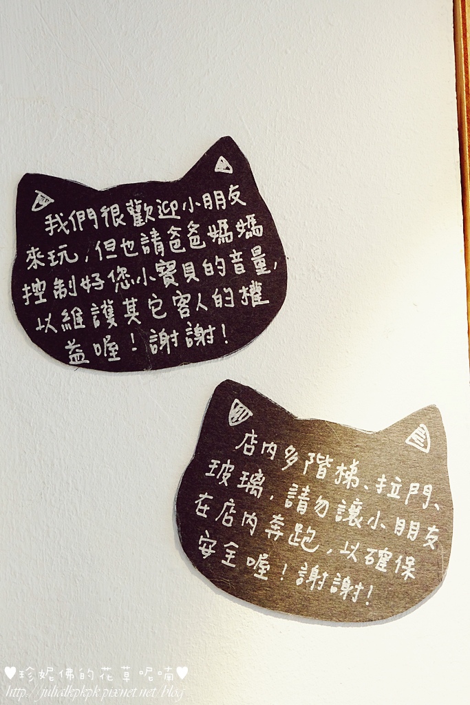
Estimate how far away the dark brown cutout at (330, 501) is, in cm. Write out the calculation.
Opposite edges: (175, 501), (452, 501)
Physical size ≈ 21.6 cm
Size in the image = 452 − 175 = 277 px
Focal length ≈ 960 px
Distance from the camera = focal length × physical size ÷ size in the image = 960 × 21.6 ÷ 277 = 74.9 cm
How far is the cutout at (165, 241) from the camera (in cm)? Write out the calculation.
Opposite edges: (13, 260), (286, 260)
Physical size ≈ 21.9 cm
Size in the image = 286 − 13 = 273 px
Distance from the camera = focal length × physical size ÷ size in the image = 960 × 21.9 ÷ 273 = 77.0 cm
